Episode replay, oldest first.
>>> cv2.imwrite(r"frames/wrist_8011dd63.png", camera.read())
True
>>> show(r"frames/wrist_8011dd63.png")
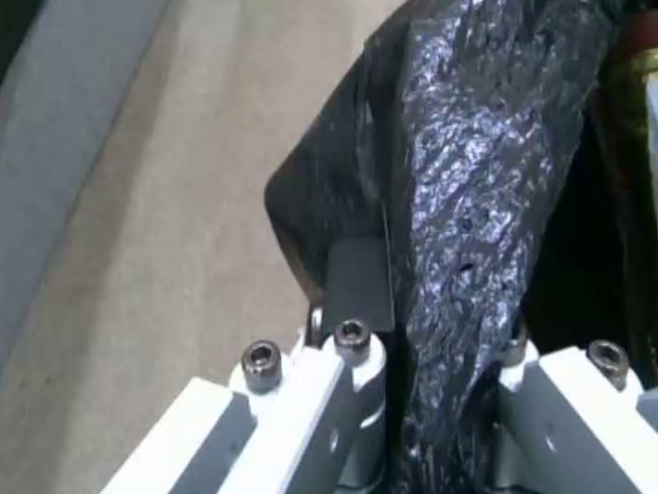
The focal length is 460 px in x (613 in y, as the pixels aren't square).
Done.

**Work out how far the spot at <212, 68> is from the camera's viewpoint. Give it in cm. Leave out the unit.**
75.9

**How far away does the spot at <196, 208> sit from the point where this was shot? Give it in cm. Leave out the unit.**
64.1

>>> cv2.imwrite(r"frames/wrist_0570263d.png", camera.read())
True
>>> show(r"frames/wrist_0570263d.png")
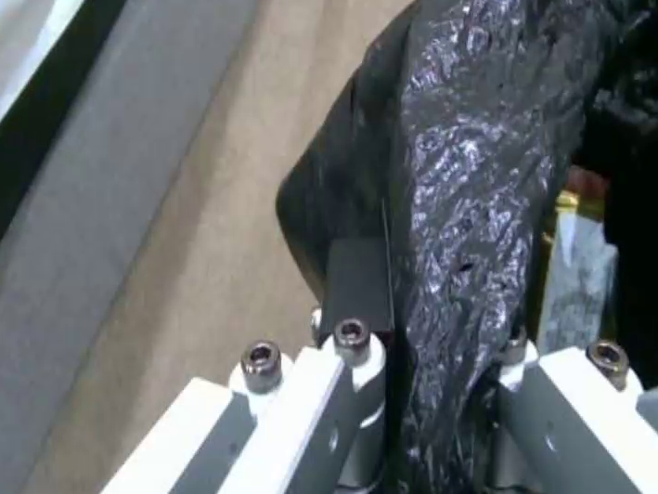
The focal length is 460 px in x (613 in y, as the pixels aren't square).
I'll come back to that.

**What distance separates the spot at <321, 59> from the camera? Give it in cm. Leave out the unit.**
71.0

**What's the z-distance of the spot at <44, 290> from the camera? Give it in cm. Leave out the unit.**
47.7

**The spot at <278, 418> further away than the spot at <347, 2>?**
no

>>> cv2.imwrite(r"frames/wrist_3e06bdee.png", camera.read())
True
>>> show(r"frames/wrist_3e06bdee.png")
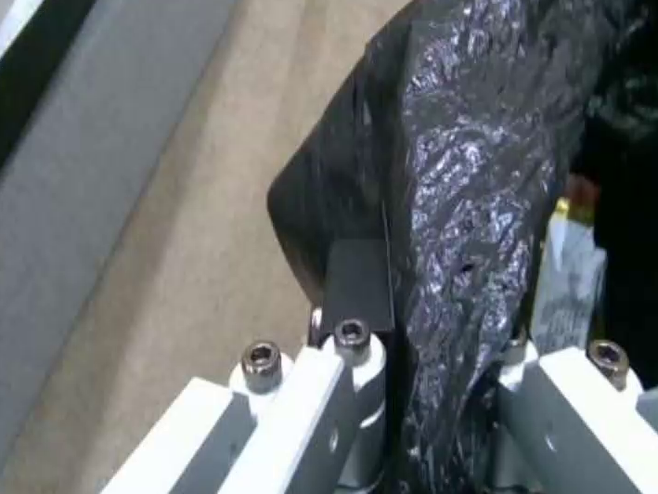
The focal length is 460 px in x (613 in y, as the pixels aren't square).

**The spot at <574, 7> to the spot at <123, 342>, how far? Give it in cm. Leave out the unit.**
54.4

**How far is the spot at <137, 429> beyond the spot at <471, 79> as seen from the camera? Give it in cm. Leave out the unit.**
39.7

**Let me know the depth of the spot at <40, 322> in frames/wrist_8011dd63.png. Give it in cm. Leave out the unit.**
60.0

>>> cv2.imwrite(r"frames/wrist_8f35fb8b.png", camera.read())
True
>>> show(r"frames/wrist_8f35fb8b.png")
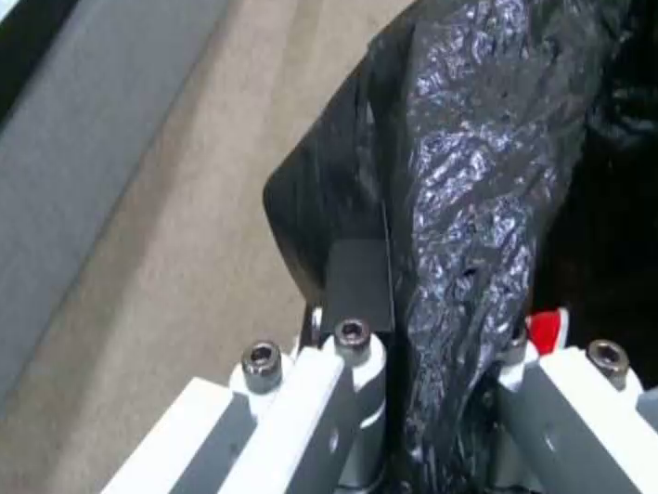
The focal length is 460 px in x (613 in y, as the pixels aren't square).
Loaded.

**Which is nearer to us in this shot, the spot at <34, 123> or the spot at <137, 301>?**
spot at <34, 123>

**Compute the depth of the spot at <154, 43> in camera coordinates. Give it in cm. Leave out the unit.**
61.4

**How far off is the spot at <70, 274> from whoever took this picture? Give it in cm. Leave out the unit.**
56.7

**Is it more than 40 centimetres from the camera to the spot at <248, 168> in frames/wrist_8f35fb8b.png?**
yes

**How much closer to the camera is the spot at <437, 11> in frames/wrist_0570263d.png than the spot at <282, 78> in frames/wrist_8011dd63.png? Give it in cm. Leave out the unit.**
61.8

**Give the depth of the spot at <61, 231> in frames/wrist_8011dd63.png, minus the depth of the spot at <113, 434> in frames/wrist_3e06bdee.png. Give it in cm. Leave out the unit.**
14.5

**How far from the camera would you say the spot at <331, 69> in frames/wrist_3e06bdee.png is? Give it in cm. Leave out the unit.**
68.5

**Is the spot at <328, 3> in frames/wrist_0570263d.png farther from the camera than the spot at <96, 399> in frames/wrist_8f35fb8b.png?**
yes

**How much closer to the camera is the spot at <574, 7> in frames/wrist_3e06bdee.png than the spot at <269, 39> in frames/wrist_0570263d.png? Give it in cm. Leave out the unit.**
63.8

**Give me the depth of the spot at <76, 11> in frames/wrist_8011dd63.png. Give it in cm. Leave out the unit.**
61.9

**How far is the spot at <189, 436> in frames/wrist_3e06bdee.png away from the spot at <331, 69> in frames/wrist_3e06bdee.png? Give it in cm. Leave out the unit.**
64.7

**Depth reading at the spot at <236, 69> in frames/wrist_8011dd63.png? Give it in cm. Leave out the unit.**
75.1

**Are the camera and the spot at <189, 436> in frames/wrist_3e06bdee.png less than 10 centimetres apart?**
yes

